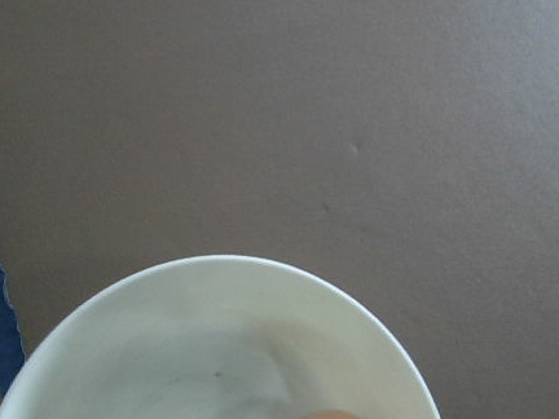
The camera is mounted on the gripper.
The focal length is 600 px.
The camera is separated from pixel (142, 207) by 20.7 centimetres.
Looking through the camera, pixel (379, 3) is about 25.7 centimetres away.
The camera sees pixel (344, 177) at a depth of 22.9 centimetres.
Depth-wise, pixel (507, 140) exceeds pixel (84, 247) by 5.3 centimetres.
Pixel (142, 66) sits 22.2 centimetres from the camera.
